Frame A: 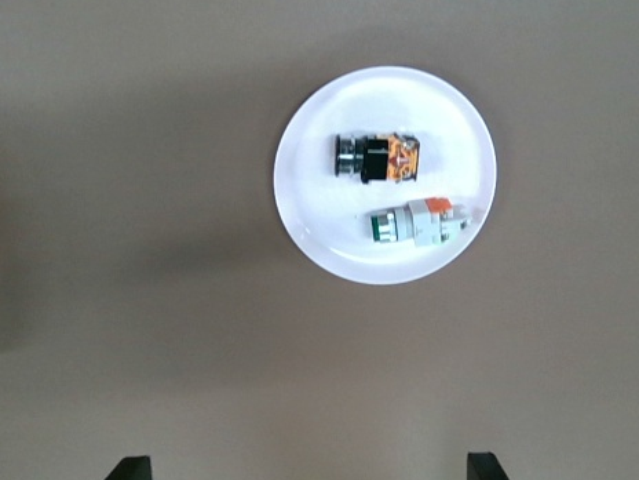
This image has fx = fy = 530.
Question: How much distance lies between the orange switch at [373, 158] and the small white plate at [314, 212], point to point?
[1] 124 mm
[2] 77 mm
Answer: [2] 77 mm

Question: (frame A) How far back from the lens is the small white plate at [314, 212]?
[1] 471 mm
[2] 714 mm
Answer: [1] 471 mm

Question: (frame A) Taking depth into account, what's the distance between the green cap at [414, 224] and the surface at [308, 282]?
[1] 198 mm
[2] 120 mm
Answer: [2] 120 mm

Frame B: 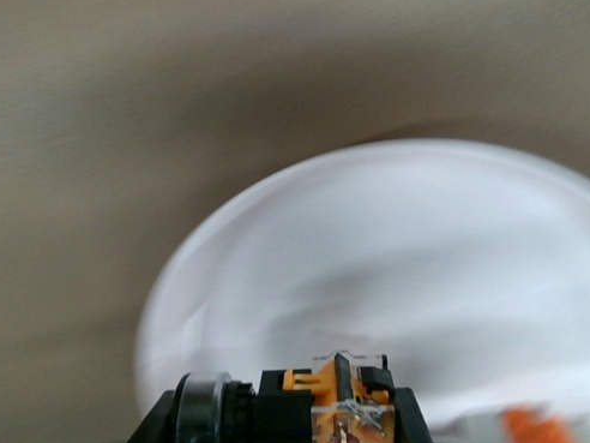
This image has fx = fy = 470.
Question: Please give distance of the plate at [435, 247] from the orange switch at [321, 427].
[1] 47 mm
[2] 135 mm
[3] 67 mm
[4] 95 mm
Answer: [3] 67 mm

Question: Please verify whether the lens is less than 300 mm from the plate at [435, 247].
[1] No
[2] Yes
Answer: [2] Yes

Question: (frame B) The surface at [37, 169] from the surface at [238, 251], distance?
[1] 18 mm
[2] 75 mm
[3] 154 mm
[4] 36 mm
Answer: [2] 75 mm

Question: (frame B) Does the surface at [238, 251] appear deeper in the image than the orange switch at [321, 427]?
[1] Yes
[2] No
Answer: [1] Yes

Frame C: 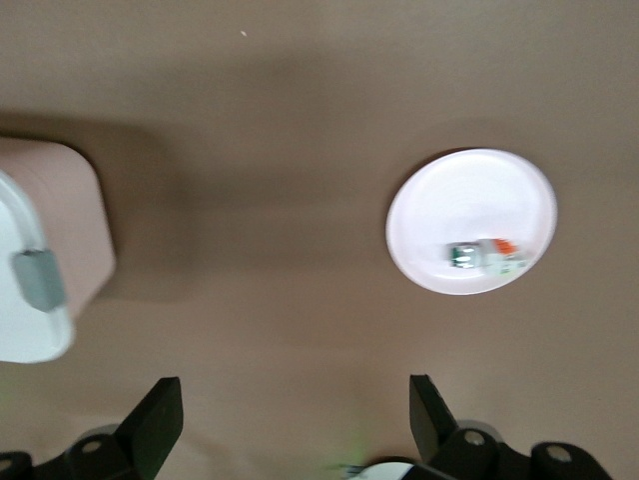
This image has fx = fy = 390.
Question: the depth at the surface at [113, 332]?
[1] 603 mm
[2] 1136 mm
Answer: [1] 603 mm

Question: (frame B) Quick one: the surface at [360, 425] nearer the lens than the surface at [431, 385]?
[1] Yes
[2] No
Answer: [1] Yes

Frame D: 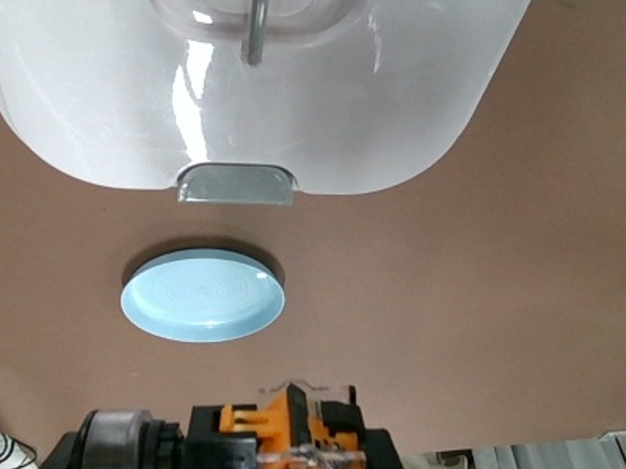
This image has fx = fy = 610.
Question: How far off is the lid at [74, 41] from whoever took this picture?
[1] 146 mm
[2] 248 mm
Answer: [2] 248 mm

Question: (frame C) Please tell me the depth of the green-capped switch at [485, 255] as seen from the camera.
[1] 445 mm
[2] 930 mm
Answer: [1] 445 mm

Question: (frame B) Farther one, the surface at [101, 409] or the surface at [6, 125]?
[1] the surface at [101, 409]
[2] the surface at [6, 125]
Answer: [1] the surface at [101, 409]

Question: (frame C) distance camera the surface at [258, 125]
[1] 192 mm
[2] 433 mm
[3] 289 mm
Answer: [2] 433 mm

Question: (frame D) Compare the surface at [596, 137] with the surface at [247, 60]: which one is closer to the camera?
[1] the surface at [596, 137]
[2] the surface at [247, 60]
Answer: [2] the surface at [247, 60]

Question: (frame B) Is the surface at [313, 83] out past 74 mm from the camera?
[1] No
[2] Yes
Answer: [2] Yes

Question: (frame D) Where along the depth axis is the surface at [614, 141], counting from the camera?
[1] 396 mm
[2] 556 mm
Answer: [2] 556 mm

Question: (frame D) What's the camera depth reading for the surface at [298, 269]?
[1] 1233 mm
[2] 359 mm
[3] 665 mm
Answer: [3] 665 mm

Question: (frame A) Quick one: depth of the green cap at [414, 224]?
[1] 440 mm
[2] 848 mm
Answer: [1] 440 mm

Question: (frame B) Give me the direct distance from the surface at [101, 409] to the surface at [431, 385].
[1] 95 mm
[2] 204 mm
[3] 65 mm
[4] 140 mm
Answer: [4] 140 mm

